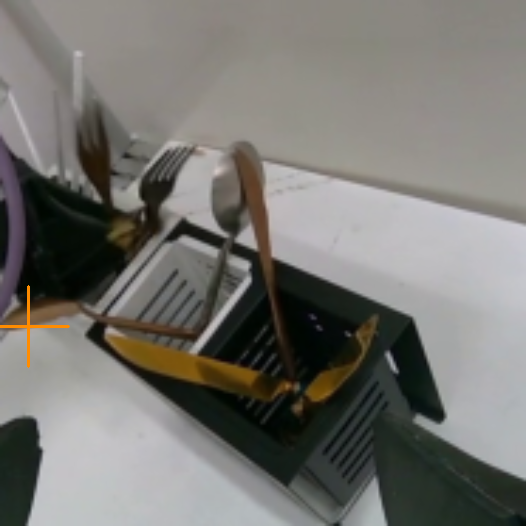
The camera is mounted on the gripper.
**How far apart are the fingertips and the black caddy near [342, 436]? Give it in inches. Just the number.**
7.1

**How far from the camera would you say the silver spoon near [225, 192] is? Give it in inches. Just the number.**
12.7

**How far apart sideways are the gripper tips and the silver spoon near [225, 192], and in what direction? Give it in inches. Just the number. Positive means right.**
0.2

